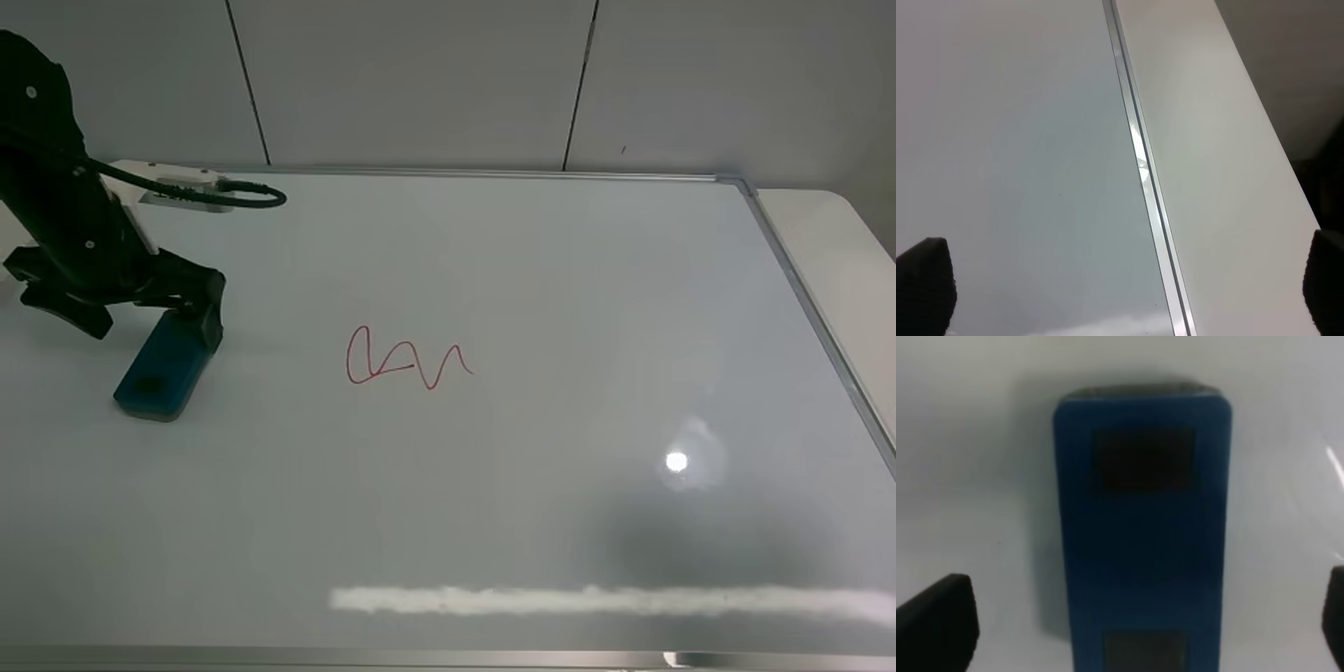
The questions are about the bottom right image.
distance from camera to the teal whiteboard eraser at column 1141, row 539?
~4.8 inches
distance from camera to pixel column 1160, row 533?
~4.8 inches
distance from camera to pixel column 1022, row 436?
~5.8 inches
distance from camera to pixel column 1244, row 650?
~6.3 inches
distance from camera to pixel column 1115, row 473?
~4.7 inches
